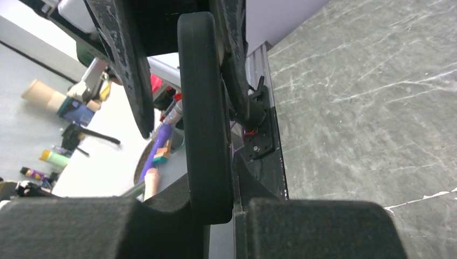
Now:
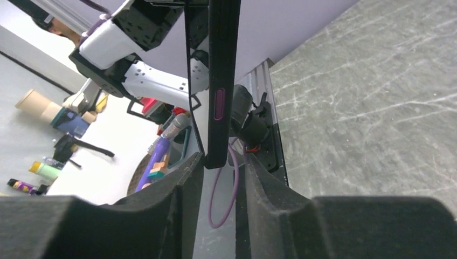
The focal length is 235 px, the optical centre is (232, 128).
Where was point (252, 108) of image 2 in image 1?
[250, 92]
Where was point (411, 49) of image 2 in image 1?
[406, 28]
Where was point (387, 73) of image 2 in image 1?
[382, 53]
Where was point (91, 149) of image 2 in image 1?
[97, 137]
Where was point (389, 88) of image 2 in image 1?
[383, 68]
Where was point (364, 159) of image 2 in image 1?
[355, 139]
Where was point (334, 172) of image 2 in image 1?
[327, 152]
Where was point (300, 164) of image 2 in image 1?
[296, 145]
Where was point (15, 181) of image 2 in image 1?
[27, 169]
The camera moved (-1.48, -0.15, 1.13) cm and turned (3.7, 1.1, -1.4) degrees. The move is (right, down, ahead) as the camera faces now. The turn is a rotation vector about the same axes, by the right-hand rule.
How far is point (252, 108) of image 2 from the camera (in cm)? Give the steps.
Match in image 1: (250, 92)
Lens distortion: small
Corrected for the turn = (250, 92) rotated by (-3.7, -1.1, 1.4) degrees = (246, 108)
Parallax in x = 246 - 252 = -6 px, too small to triangulate
Depth by eye ≈ 61.0 cm
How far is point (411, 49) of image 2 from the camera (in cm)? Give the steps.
Match in image 1: (406, 28)
Lens distortion: small
Corrected for the turn = (406, 28) rotated by (-3.7, -1.1, 1.4) degrees = (397, 51)
Parallax in x = 397 - 411 = -14 px
Pixels from centre = 397 - 232 = 165 px
Depth = (focal length · move right - pixels from centre · move ahead) / parallax = (235 · (-1.48) - 165 · 1.13) / (-14) = (-347.8 - 186.45) / (-14) = -534.25 / (-14) = 38.2 cm
